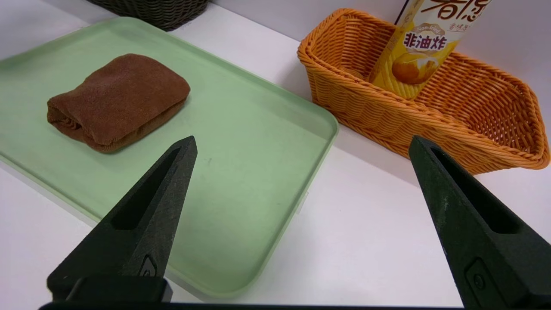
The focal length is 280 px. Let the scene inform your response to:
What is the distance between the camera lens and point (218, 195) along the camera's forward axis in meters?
0.280

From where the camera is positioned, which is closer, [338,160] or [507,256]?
[507,256]

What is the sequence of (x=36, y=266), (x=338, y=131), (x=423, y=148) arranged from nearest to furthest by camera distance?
(x=423, y=148) → (x=36, y=266) → (x=338, y=131)

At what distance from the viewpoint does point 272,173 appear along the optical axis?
0.310 meters

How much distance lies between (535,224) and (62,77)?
0.608 meters

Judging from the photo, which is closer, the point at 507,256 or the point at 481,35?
the point at 507,256

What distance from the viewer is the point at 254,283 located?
0.236 m

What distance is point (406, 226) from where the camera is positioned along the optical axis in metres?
0.302

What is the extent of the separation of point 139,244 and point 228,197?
0.215 m

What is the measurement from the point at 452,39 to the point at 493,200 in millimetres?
277

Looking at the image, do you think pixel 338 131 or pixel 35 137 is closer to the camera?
pixel 35 137

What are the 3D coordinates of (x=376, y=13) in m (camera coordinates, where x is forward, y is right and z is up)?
(0.426, 0.151, 0.220)

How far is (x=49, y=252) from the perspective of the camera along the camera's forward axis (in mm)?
222

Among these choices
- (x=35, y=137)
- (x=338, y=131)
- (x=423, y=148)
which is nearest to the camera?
(x=423, y=148)

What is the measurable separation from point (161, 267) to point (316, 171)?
24.6 cm

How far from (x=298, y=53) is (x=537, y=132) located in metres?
0.281

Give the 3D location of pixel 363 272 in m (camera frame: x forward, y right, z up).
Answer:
(0.260, 0.080, -0.108)

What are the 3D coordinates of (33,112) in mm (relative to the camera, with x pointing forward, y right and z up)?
(303, -267, 49)

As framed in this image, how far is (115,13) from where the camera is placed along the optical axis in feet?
1.499

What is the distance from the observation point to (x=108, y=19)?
445 mm

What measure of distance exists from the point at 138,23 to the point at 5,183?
29.2cm

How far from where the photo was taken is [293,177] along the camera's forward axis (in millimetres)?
312

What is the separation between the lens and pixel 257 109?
14.58 inches
